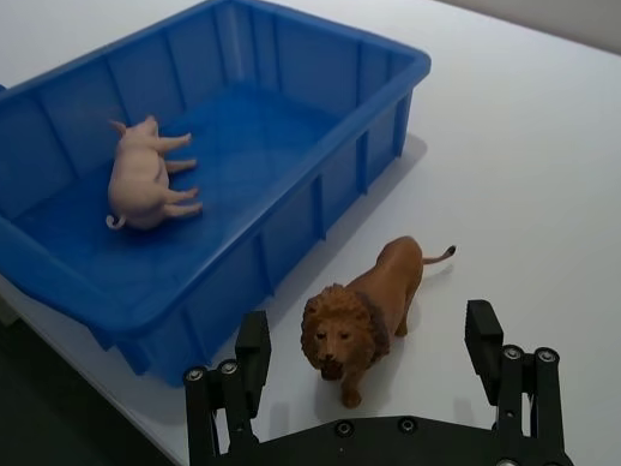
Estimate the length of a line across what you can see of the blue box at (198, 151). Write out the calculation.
True size ≈ 18.0 cm
Edge pixels: (91, 52), (306, 251)
Size in the image = √((306 − 91)² + (251 − 52)²) = 293 px
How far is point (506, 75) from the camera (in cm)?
42.9
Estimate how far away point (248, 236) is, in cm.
19.6
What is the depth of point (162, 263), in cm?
26.4
